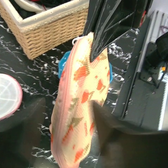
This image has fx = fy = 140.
Is it a move to the right to line the TCP up with the basket seen at (50, 35)? no
distance from camera to the basket seen at (50, 35)? Measure in centimeters. Reply in plain English. Approximately 45.7 cm.
